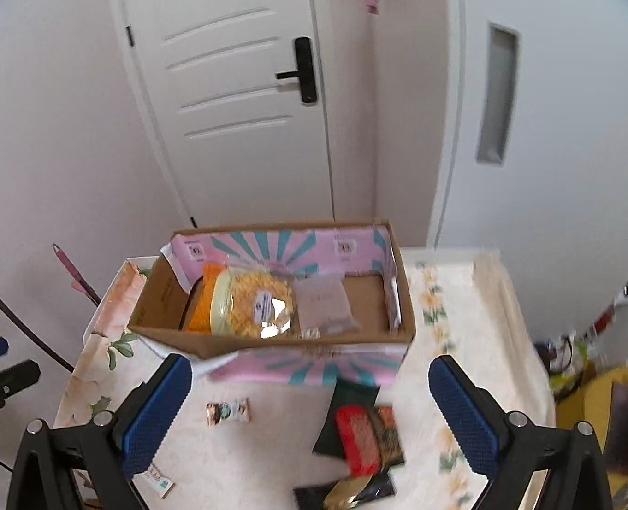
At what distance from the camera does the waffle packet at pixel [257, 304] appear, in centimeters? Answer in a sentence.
The waffle packet at pixel [257, 304] lies at roughly 33.7 cm from the camera.
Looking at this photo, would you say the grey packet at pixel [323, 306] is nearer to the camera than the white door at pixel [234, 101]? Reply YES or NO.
YES
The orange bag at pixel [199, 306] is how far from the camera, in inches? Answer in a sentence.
The orange bag at pixel [199, 306] appears at a camera distance of 13.9 in.
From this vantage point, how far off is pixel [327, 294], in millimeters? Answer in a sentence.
Pixel [327, 294] sits 362 mm from the camera.
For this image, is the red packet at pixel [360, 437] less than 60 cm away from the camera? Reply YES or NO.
YES
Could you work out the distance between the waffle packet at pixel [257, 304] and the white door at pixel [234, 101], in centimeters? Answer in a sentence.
The real-world distance between the waffle packet at pixel [257, 304] and the white door at pixel [234, 101] is approximately 99.4 cm.
